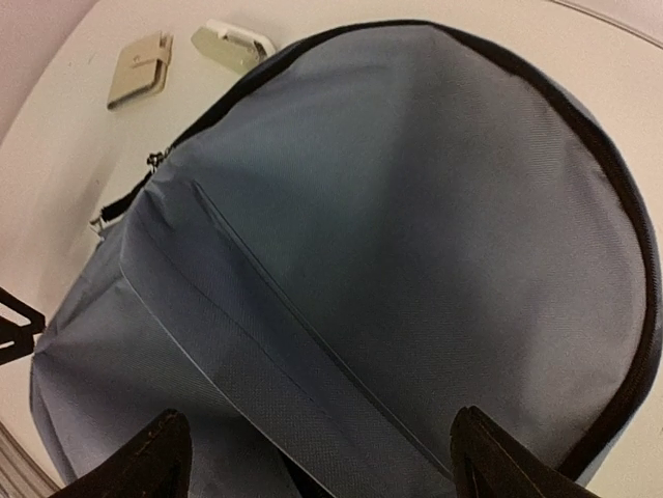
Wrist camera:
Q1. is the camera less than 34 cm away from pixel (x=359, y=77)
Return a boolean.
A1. true

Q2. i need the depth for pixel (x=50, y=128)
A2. 39.2 cm

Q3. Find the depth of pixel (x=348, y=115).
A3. 18.7 cm

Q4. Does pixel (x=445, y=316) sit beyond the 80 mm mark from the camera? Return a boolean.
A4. true

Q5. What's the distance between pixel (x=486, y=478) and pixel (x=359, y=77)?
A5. 19.5 cm

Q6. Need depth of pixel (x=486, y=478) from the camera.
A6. 7.6 cm

